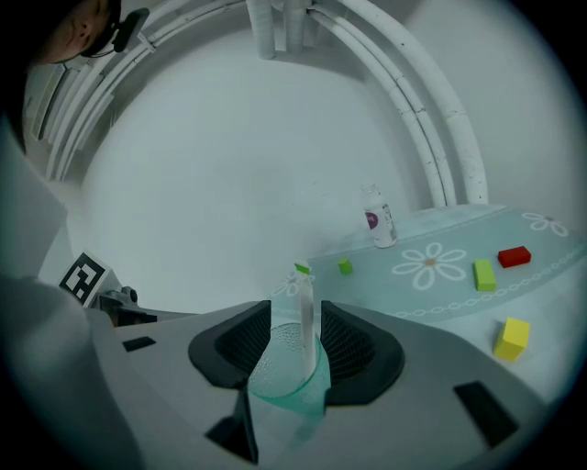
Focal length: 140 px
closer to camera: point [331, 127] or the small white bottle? small white bottle
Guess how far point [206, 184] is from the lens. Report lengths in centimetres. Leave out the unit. 67.1
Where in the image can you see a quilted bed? Not visible
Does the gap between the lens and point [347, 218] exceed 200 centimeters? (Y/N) N
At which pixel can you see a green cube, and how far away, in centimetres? [344, 267], 34.3 centimeters
